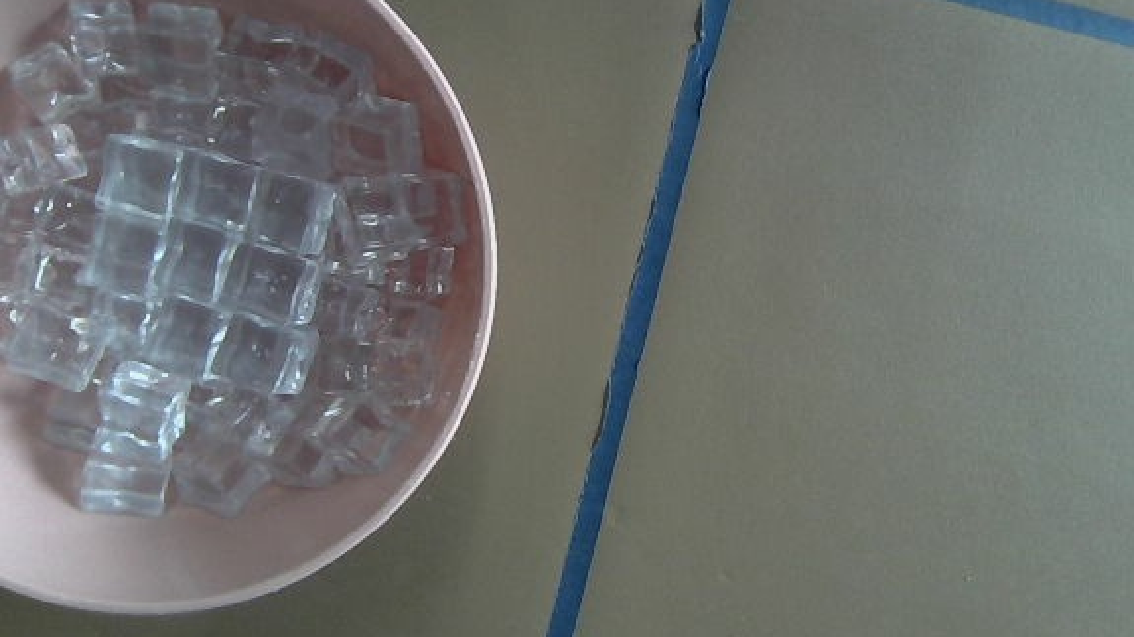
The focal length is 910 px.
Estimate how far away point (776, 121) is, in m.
0.350
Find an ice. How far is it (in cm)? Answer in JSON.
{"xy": [42, 158], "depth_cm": 29.9}
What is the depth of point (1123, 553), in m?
0.359
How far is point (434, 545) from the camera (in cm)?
35.4
